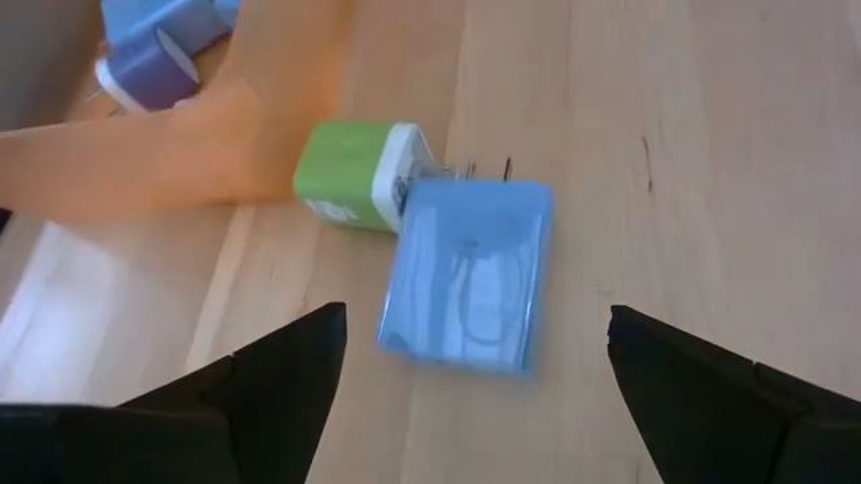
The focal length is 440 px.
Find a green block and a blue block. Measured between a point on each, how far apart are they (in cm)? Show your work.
Green block: at (353, 175), depth ≈ 14.4 cm
Blue block: at (468, 274), depth ≈ 12.5 cm
Difference in the image plane ≈ 4.8 cm
Depth difference = 14.4 - 12.5 = 1.9 cm
Distance = √(difference in the image plane² + depth difference²) = √(4.8² + 1.9²) = 5.2 cm
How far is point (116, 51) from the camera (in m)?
0.22
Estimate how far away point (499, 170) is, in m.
0.17
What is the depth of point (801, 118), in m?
0.14
